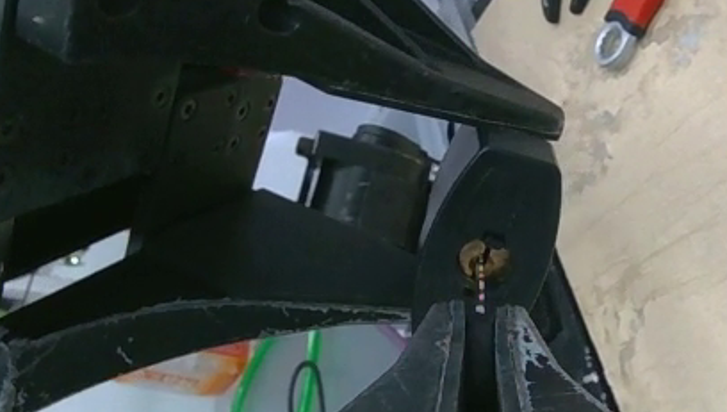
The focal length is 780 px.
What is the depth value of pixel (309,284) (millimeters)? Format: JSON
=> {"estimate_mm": 204}
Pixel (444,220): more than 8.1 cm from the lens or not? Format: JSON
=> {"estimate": true}
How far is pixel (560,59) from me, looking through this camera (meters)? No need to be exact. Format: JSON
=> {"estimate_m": 0.54}
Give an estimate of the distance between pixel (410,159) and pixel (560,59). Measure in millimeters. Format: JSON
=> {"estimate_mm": 149}
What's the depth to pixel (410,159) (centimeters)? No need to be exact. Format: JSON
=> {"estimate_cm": 47}
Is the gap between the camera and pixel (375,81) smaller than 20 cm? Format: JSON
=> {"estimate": true}
